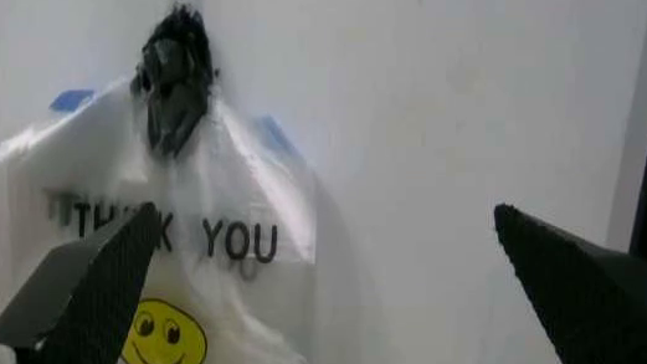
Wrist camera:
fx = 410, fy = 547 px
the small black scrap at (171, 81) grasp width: 7.4 cm
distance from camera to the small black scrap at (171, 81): 41.5 cm
